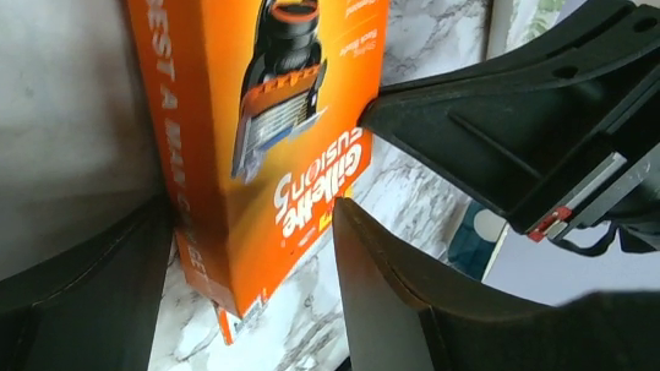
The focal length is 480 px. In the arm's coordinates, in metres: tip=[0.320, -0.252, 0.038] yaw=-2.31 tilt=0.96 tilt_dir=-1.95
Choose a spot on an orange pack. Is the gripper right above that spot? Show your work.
Orange pack: at (258, 18)
Spot straight below the gripper: (251, 208)
Offset right in the picture ~ 0.002 m
Offset up in the picture ~ 0.060 m
Picture right, in the arm's axes = (cos(yaw), sin(yaw)) = (cos(-2.31), sin(-2.31)) = (-0.674, -0.739)
Picture up, in the arm's axes = (-sin(yaw), cos(yaw)) = (0.739, -0.674)
Move = offset right * picture right + offset up * picture up = 0.002 * (-0.674, -0.739) + 0.060 * (0.739, -0.674) = (0.043, -0.042) m
New position = tip + move = (0.320, -0.252) + (0.043, -0.042) = (0.363, -0.294) m
Distance to move = sqrt(0.043**2 + (-0.042)**2) = 0.060 m
Lined up (within 0.02 m)? 0.060 >= 0.02, so no
